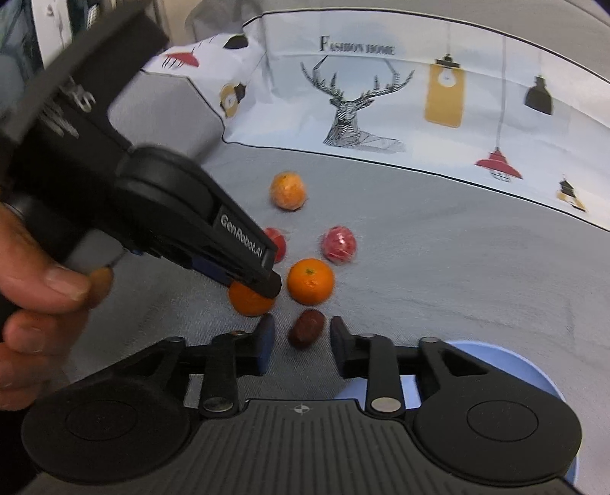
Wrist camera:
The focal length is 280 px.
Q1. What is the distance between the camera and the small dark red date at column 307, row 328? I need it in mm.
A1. About 203 millimeters.

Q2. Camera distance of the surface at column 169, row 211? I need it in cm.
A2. About 9.1 centimeters.

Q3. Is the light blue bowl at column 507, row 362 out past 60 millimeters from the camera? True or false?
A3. True.

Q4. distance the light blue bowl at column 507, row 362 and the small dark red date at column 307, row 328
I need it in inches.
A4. About 5.9 inches.

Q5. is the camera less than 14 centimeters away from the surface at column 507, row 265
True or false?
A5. False.

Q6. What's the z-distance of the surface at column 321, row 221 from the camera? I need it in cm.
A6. About 29.6 centimeters.

